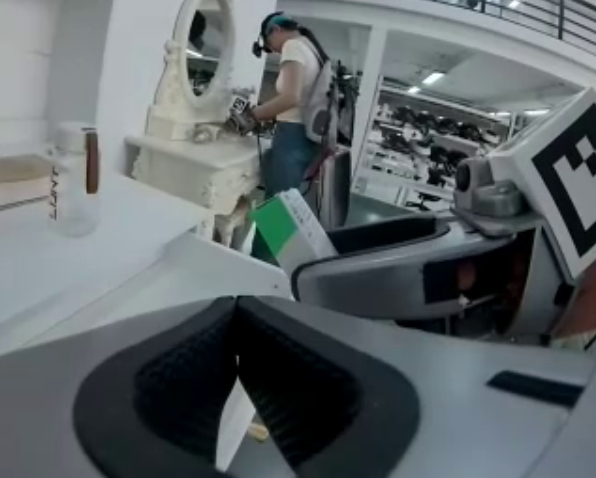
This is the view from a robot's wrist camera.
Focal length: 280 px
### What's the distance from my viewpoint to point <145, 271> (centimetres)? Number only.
51.7

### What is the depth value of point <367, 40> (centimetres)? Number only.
361.8

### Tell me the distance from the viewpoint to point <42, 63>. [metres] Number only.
0.472

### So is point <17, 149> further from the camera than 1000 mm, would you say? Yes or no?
no

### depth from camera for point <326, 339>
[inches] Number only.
3.5

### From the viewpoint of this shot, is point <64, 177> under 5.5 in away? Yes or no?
no

